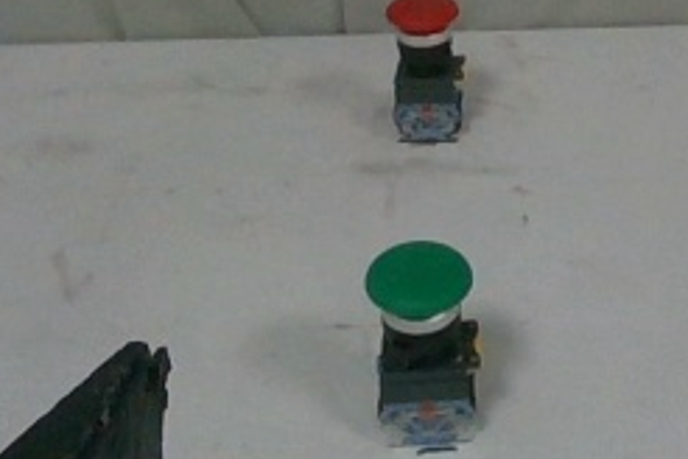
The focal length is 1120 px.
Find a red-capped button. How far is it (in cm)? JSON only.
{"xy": [423, 12], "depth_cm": 57.5}
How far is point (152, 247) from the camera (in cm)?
53.5
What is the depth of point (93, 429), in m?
0.08
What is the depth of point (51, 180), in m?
0.58
